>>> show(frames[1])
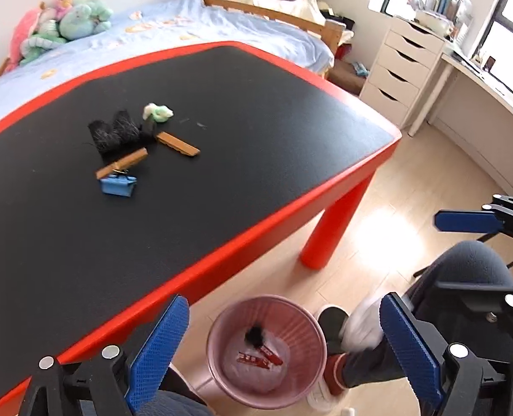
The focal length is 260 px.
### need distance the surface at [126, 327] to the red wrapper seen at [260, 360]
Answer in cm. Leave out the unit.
46.5

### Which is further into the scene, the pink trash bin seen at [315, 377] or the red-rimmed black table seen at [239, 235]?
pink trash bin

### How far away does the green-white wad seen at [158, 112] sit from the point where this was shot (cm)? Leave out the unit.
29.6

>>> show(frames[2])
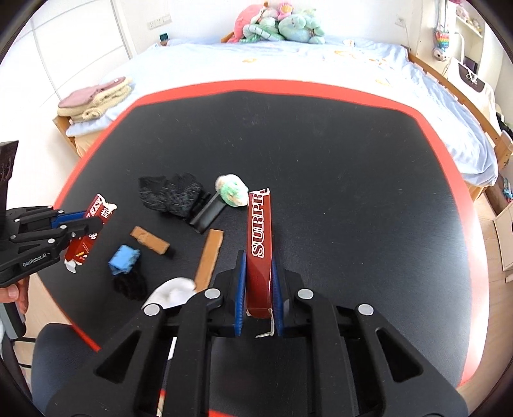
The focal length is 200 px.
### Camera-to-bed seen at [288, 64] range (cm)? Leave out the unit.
58.0

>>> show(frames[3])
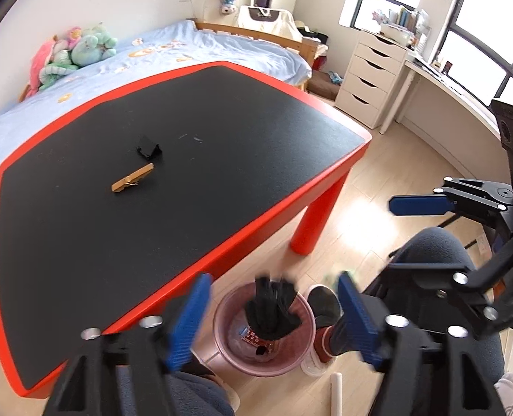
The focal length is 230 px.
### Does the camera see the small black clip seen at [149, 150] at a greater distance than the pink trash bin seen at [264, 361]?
no

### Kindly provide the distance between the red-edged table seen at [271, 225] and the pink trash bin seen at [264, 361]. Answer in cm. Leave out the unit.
45.2

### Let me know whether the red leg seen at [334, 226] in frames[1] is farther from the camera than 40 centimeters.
yes

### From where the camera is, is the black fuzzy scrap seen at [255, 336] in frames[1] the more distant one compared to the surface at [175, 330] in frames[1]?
yes

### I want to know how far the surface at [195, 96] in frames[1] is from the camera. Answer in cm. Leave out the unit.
35.8

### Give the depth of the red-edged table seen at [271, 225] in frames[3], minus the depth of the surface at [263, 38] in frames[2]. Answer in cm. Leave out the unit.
-60.6

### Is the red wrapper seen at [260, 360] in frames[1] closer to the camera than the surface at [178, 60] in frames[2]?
yes

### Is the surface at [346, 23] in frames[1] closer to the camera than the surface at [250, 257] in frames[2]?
no

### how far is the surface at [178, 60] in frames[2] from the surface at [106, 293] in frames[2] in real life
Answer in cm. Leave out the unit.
109.8

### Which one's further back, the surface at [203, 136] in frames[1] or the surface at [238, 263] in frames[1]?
surface at [203, 136] in frames[1]

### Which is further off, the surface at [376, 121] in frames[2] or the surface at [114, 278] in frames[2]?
surface at [376, 121] in frames[2]

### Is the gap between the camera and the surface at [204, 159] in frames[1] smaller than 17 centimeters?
no

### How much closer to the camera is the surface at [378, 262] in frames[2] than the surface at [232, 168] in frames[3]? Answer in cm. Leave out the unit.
13.5

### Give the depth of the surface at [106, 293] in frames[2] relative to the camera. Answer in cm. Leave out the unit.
15.0

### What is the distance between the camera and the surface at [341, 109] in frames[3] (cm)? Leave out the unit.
149.3

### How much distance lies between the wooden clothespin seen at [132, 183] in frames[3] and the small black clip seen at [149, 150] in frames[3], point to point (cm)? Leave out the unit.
5.9

